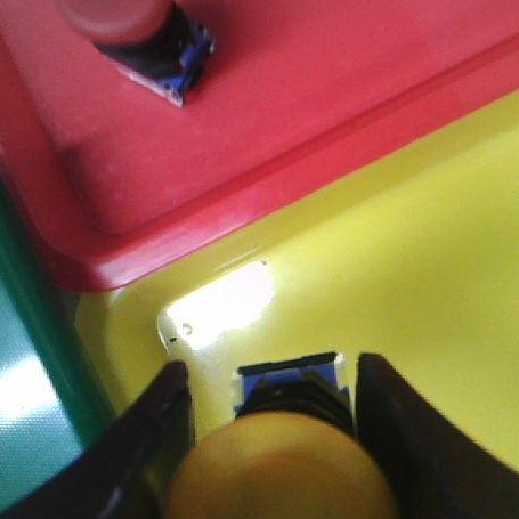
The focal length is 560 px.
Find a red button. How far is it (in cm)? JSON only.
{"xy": [118, 10], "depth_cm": 17.2}
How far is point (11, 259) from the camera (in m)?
0.182
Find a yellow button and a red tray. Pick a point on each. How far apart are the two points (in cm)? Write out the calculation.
Yellow button: at (280, 472), depth ≈ 8.2 cm
Red tray: at (284, 113), depth ≈ 24.1 cm
Difference across the image ≈ 9.1 cm
Depth difference = 24.1 - 8.2 = 15.9 cm
Distance = sqrt(difference across the image^2 + depth difference^2) = sqrt(9.1^2 + 15.9^2) = 18.3 cm
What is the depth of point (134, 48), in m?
0.188
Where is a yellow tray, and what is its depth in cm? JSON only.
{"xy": [479, 284], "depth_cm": 23.2}
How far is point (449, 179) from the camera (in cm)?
23.5
